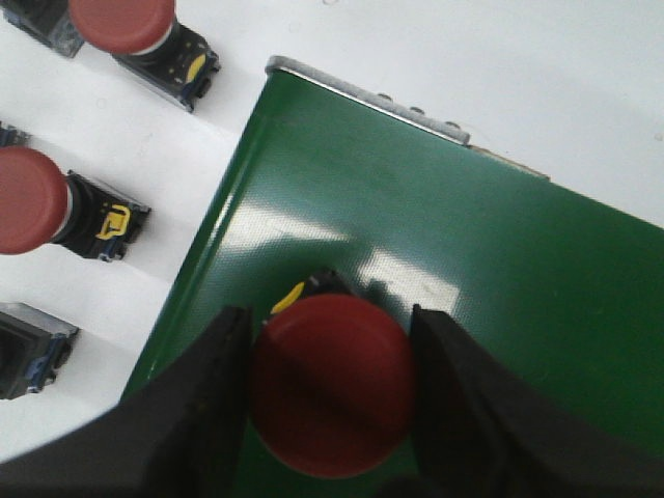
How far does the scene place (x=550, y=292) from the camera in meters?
0.179

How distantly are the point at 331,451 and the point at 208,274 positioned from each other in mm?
90

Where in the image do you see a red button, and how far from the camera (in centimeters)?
(332, 390), 10.9 centimeters

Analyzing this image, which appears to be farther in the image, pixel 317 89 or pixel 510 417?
pixel 317 89

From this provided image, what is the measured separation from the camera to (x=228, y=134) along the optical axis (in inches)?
10.01

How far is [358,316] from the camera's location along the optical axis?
0.367ft

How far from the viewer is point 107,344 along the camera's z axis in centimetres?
24.5

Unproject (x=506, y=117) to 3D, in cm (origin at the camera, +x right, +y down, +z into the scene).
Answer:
(8.7, -5.4, 25.6)

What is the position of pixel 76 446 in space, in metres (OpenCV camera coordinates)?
(-0.032, 0.028, 0.065)

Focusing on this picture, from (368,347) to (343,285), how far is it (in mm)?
48

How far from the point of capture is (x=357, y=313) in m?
0.112

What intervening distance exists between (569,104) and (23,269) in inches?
11.01

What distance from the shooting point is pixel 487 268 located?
0.180 m

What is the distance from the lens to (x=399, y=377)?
4.34 inches

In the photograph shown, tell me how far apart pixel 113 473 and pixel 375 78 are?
22.9 cm

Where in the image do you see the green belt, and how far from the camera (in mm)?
(489, 259), 180 mm

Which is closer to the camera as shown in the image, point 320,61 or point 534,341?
point 534,341

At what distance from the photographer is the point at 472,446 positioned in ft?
0.271

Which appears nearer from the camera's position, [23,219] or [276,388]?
[276,388]
